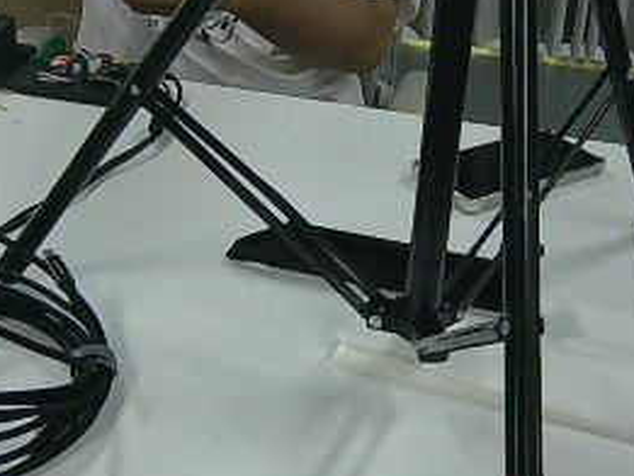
Question: Say the depth of the spot at pixel (523, 105). Use a full sentence.
Answer: The depth at the spot at pixel (523, 105) is 47.5 centimeters.

Question: Distance of the spot at pixel (528, 336) from the lens? Use a full sentence.
Answer: The camera is separated from the spot at pixel (528, 336) by 47.0 centimeters.

Question: Does the spot at pixel (166, 239) appear closer to the camera than the spot at pixel (103, 445) in this picture? Return a boolean.
Answer: false

Question: Camera distance of the spot at pixel (372, 460)? Use a full sentence.
Answer: Looking through the camera, the spot at pixel (372, 460) is about 64.2 centimeters away.

Question: What's the depth to the spot at pixel (137, 246)? Use a full sentence.
Answer: The distance between the lens and the spot at pixel (137, 246) is 83.0 centimeters.

